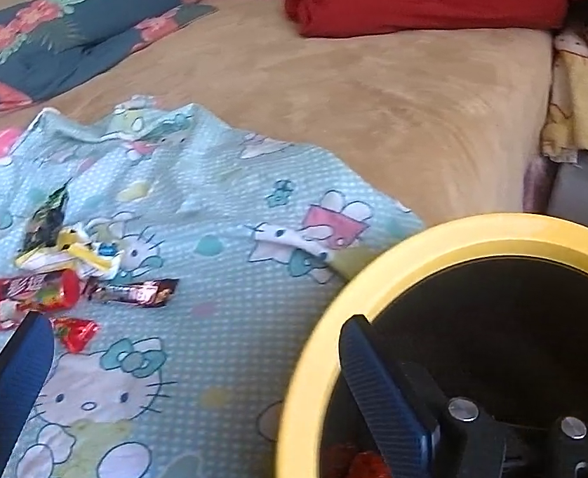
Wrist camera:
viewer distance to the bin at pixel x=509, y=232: 0.257 m
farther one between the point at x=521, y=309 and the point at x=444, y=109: The point at x=444, y=109
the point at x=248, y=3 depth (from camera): 1.021 m
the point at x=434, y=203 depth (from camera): 0.379 m
